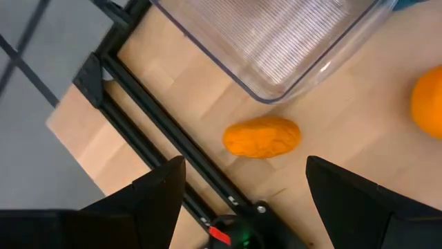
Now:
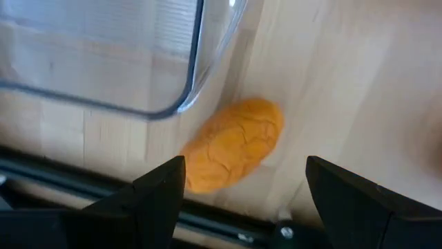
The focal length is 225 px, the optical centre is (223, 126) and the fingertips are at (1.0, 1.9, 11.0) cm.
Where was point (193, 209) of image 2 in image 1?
[211, 164]
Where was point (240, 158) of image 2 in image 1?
[267, 147]
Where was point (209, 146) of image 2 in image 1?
[256, 131]
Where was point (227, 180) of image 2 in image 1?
[254, 154]
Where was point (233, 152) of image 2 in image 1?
[266, 141]
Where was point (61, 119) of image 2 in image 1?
[168, 65]
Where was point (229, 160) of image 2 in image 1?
[262, 144]
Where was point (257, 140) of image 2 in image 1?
[281, 142]
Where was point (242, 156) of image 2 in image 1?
[269, 146]
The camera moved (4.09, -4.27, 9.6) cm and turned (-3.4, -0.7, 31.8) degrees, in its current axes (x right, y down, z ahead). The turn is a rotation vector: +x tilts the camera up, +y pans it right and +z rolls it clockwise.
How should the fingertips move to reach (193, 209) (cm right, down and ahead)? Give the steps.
In image 1: (211, 164)
Lens distortion: small
With the camera's turn undone = (211, 164) rotated by (3.4, 0.7, -31.8) degrees = (232, 151)
Disparity in y = 151 - 209 = -58 px
Pixels from centre = 151 - 126 = 25 px
Depth = (focal length * move down - pixels from centre * move ahead) / disparity = (225 * (-4.27) - 25 * 9.6) / (-58) = (-960.75 - 240) / (-58) = -1200.75 / (-58) = 20.7 cm
Right of the camera = (x - centre x) * depth / focal length = (193 - 223) * 20.7 / 225 = -2.8 cm
Down from the camera = (y - centre y) * depth / focal length = (209 - 126) * 20.7 / 225 = 7.6 cm
From the fingertips = (right, down, depth) - fingertips = (-2.8, 7.6, 20.7) - (1.0, 1.9, 11.0) = (-3.8, 5.7, 9.7) cm
Between the fingers? no
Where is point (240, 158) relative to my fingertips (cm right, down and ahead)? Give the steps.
In image 1: (267, 147)
Lens distortion: small
With the camera's turn undone = (267, 147) rotated by (3.4, 0.7, -31.8) degrees = (271, 107)
Disparity in y = 107 - 158 = -51 px
Pixels from centre = 107 - 126 = -19 px
Depth = (focal length * move down - pixels from centre * move ahead) / disparity = (225 * (-4.27) - (-19) * 9.6) / (-51) = (-960.75 - (-182.4)) / (-51) = -778.35 / (-51) = 15.3 cm
Right of the camera = (x - centre x) * depth / focal length = (240 - 223) * 15.3 / 225 = 1.2 cm
Down from the camera = (y - centre y) * depth / focal length = (158 - 126) * 15.3 / 225 = 2.2 cm
From the fingertips = (right, down, depth) - fingertips = (1.2, 2.2, 15.3) - (1.0, 1.9, 11.0) = (0.2, 0.3, 4.3) cm
Between the fingers? no
